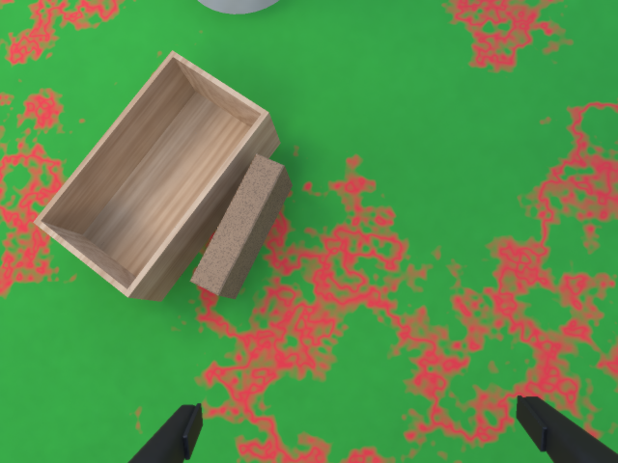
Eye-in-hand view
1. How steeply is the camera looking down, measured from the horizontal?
77 degrees.
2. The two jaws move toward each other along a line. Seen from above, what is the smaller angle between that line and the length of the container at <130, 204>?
53 degrees.
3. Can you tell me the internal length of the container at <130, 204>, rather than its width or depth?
12.0 cm.
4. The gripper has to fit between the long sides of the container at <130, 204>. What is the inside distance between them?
6.5 cm.
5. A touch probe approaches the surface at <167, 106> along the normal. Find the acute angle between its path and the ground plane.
0 degrees.
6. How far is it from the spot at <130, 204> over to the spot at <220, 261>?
9.0 cm.
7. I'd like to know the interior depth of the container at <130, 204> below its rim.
4.1 cm.
